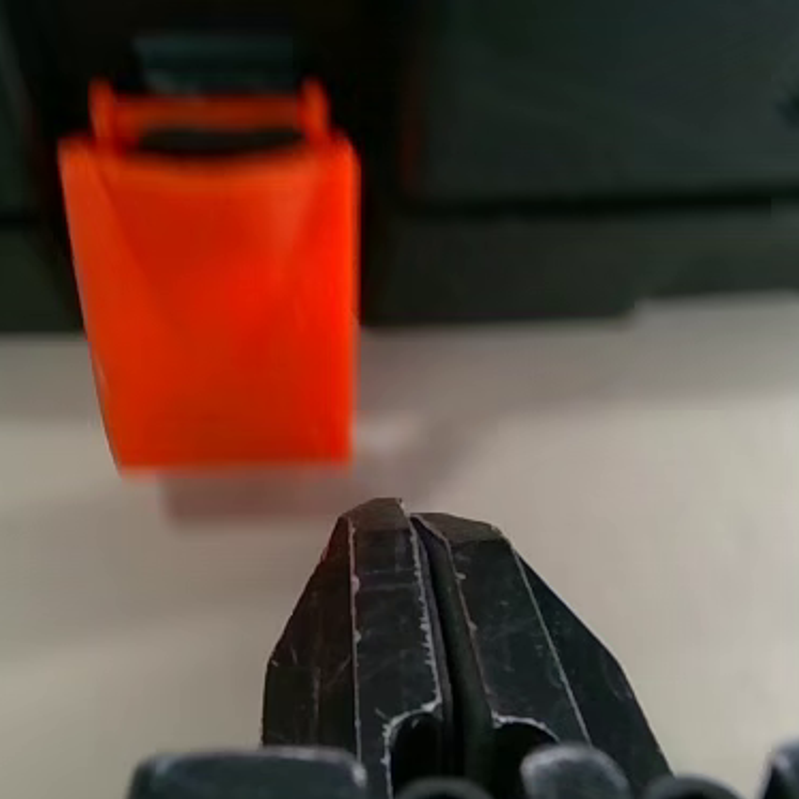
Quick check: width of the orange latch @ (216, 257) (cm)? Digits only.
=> 2.7
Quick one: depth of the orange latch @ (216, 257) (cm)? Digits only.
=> 8.2
